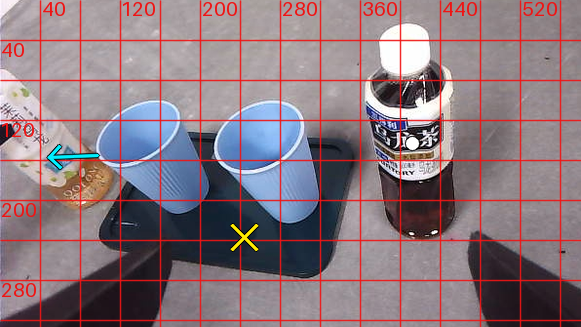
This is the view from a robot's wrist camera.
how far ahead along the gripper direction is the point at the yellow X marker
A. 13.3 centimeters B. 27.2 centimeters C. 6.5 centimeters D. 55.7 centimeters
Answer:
B
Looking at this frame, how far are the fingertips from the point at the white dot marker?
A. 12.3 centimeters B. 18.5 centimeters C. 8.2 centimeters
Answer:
B
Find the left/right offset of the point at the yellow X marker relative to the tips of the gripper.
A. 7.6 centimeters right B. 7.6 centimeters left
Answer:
B
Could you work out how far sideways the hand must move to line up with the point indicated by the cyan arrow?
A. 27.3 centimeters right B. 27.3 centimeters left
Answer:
B
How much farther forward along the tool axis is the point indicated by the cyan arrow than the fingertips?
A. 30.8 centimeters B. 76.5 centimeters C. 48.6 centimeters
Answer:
A
